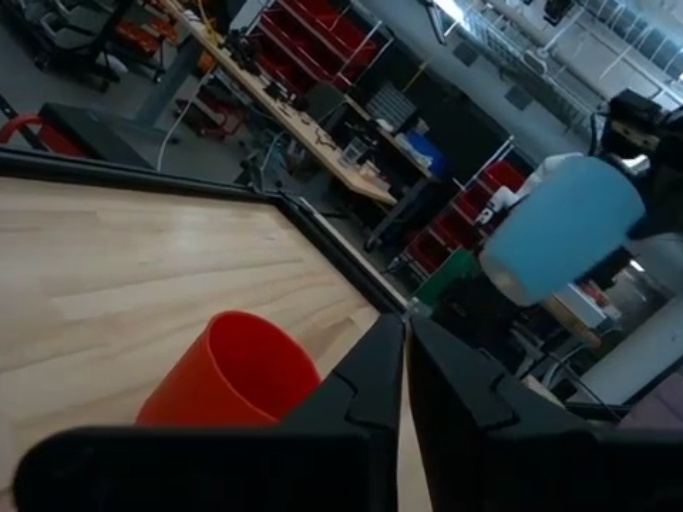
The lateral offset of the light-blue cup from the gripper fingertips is 13.3 cm to the right.
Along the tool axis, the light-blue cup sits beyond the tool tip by 21.7 cm.
